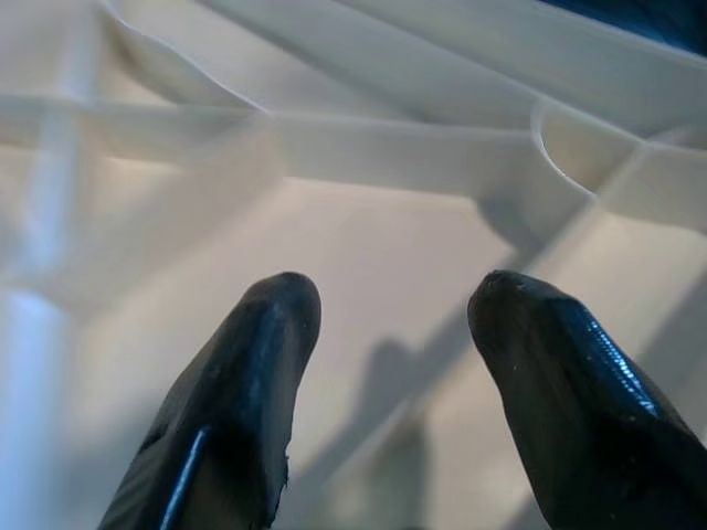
What distance is the point at column 224, row 212 from the camera at (centimetres)? A rough figure will do. Write numbers in words. Sixteen centimetres.
Which object, the point at column 663, row 219 or the point at column 506, row 329, has more distance to the camera? The point at column 663, row 219.
Camera-to-point at column 537, row 215 range (centimetres)? A rough figure will do. Write numbers in words. Fourteen centimetres.
From the camera's point of view, how much farther is the point at column 165, row 97 than the point at column 94, row 269 (centimetres)? A rough figure will do. Write numbers in words. Five centimetres.
So how far away from us is the point at column 441, row 194 in this picture (centimetres)? A rough figure will do. Write numbers in words. Sixteen centimetres.
Distance between the point at column 224, row 212 and the point at column 537, row 215 please
Give it in centimetres. A rough figure will do. Write numbers in words. Eleven centimetres.
Find the real distance, not the image one, between the point at column 165, row 97 and the point at column 441, row 194. Give it in centimetres. A rough figure will do. Write numbers in words. Thirteen centimetres.
